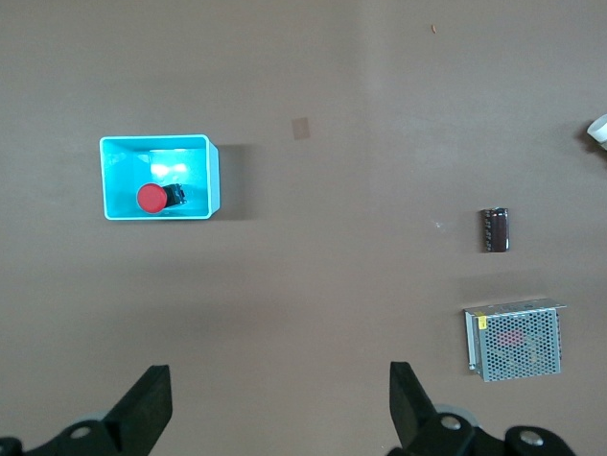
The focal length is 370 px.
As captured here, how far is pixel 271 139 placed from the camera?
54.4 cm

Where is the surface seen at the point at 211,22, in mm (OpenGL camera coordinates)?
(-132, 294, -532)

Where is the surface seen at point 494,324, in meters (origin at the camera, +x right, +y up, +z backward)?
(0.270, -0.137, -0.518)

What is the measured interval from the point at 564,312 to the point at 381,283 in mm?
280

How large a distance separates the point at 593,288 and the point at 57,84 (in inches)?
33.55

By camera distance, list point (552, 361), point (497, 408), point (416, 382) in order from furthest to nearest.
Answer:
1. point (497, 408)
2. point (552, 361)
3. point (416, 382)

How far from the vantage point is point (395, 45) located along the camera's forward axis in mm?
525

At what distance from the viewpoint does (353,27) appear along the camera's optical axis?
52.5 cm

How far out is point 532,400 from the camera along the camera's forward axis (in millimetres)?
566

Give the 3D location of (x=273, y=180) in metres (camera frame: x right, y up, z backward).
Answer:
(-0.044, 0.069, -0.550)

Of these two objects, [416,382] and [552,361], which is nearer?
[416,382]

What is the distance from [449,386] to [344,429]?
0.18m

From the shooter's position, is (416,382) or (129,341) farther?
(129,341)

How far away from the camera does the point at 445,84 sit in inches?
20.75

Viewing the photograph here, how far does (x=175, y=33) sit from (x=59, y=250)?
1.218 feet

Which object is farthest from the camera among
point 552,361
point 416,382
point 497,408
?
point 497,408

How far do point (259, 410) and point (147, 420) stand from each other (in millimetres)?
510

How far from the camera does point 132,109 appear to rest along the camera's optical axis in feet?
1.80

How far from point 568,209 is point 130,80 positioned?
0.67m

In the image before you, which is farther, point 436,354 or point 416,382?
point 436,354

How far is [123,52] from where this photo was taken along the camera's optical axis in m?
0.54

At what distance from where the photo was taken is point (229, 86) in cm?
53.9

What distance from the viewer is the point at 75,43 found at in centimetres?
54.2
